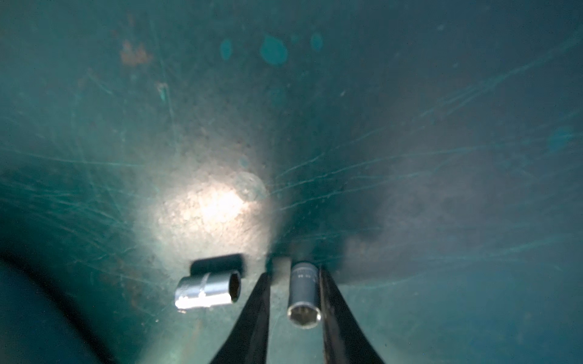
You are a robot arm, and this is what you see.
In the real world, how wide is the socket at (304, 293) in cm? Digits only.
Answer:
1.2
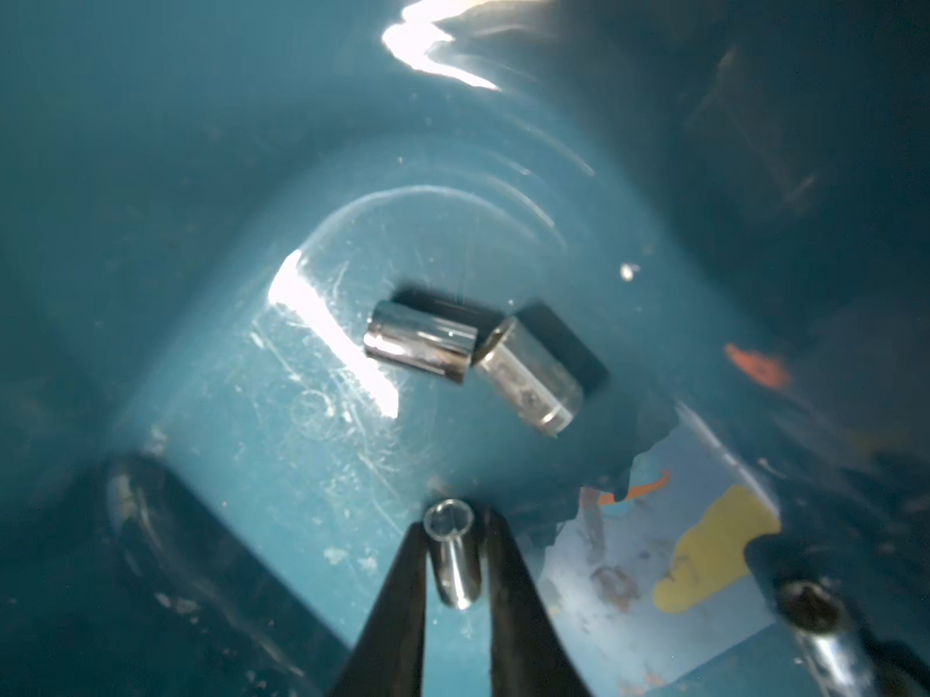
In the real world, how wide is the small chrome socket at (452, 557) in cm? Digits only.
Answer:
1.1
